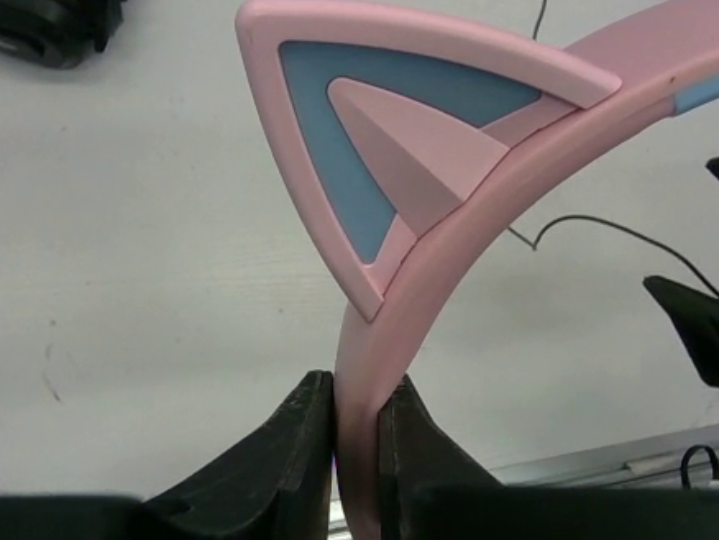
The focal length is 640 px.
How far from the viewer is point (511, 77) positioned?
0.10m

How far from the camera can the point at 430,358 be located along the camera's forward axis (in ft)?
1.87

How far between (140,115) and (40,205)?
0.11 metres

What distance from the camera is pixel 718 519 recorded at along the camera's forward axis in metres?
0.03

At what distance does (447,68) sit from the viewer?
0.325 feet

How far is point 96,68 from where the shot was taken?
1.761 ft

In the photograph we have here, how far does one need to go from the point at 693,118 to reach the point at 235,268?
533mm

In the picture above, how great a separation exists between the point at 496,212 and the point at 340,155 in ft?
0.09

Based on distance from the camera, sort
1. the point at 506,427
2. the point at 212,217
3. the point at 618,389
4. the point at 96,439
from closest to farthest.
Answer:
the point at 96,439 < the point at 212,217 < the point at 506,427 < the point at 618,389

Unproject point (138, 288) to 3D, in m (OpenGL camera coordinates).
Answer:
(-0.174, -0.015, -0.513)

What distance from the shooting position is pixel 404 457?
0.09 meters

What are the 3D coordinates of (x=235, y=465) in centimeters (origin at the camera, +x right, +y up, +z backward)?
(-1.7, -2.8, -8.9)

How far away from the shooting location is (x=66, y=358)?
48.9 centimetres

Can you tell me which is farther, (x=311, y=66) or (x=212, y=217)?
(x=212, y=217)

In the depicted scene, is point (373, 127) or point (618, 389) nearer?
point (373, 127)

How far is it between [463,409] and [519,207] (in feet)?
1.61

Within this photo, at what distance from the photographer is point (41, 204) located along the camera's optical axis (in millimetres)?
505
